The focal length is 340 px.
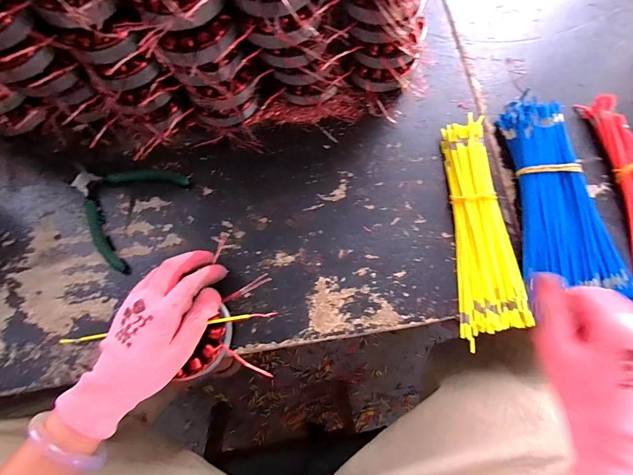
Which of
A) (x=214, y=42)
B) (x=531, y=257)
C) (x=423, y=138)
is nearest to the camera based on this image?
(x=214, y=42)

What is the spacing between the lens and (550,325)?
283 millimetres

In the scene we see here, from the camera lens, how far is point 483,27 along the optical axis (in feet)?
1.528

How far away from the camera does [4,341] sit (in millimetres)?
375

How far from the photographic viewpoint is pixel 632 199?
0.386m

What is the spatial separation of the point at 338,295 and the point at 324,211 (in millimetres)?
101

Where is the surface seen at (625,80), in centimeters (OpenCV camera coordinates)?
(39.2, -19.9, 43.6)

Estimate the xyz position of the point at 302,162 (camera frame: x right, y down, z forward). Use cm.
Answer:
(-1.7, -9.4, 42.8)

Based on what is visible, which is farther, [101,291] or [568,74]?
[568,74]

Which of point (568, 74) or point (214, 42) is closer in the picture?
point (214, 42)

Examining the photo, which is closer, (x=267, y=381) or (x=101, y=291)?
(x=101, y=291)

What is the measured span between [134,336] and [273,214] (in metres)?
0.194

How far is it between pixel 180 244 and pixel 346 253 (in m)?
0.196

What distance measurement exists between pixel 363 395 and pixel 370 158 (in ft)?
2.188

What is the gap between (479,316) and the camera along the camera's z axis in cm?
36.2

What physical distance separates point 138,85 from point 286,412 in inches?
30.99

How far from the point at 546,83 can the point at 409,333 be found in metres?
0.647

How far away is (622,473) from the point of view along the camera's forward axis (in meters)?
0.234

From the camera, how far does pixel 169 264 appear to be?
335mm

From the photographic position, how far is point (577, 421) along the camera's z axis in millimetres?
254

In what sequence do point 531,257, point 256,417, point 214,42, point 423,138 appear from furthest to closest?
1. point 256,417
2. point 423,138
3. point 531,257
4. point 214,42

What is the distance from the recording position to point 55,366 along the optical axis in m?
0.366

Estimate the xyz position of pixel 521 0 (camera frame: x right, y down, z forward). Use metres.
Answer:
(0.285, -0.330, 0.478)
